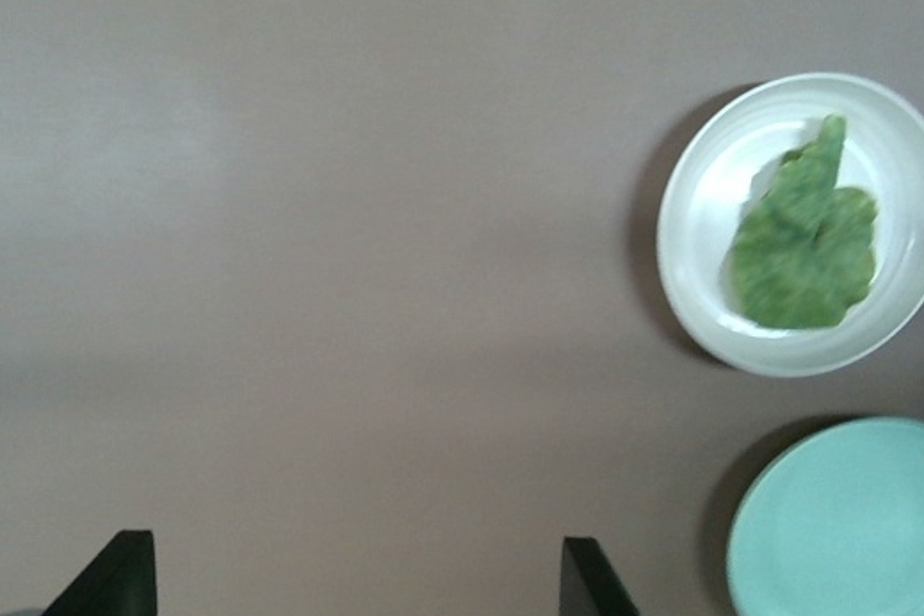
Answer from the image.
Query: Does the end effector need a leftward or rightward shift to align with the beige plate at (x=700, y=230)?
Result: right
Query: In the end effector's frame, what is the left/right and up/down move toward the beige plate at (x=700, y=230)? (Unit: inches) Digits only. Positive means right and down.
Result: [8.3, -3.5]
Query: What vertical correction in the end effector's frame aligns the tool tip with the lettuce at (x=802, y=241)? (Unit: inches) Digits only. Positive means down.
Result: -3.2
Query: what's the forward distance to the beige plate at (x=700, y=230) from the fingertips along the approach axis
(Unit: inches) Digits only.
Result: 12.3
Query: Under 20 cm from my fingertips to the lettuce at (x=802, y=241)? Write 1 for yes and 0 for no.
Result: 0
